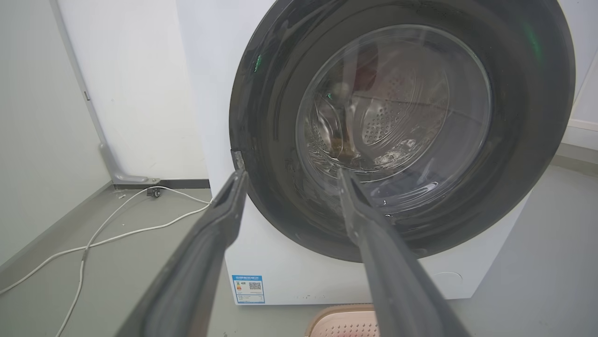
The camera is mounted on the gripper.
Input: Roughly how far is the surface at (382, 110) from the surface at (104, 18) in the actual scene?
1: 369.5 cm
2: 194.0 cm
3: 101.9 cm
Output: 3
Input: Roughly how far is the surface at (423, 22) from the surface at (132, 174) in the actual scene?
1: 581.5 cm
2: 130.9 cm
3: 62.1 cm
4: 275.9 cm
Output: 2
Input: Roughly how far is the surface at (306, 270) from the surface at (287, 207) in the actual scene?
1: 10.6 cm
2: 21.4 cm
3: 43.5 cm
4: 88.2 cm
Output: 2
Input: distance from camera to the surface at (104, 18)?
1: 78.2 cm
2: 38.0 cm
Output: 1
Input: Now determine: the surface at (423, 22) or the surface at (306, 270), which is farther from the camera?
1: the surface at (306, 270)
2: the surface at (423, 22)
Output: 1
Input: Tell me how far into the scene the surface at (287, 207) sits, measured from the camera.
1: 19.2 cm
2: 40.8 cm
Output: 2
